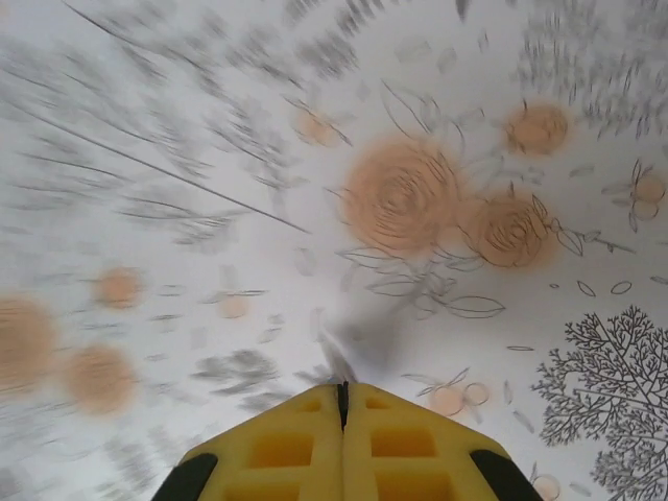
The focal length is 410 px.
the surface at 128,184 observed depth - 165mm
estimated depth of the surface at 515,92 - 152mm
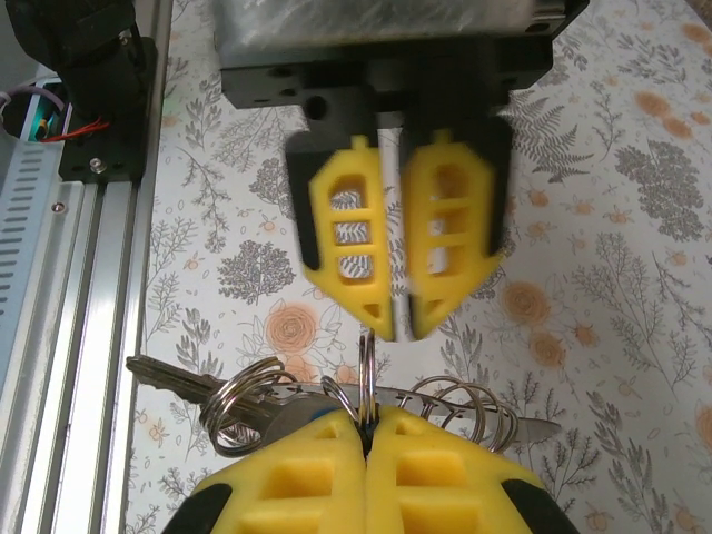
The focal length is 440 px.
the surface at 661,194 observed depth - 434mm
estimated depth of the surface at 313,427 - 82mm
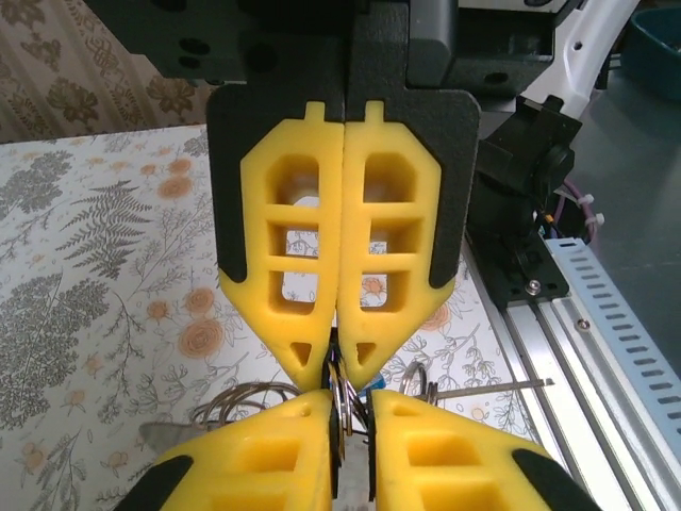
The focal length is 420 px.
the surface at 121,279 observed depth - 409mm
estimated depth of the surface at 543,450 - 65mm
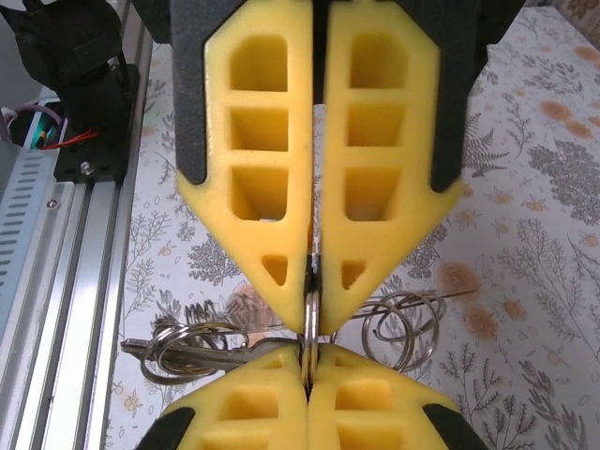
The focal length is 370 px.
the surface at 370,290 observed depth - 72mm
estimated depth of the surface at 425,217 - 69mm
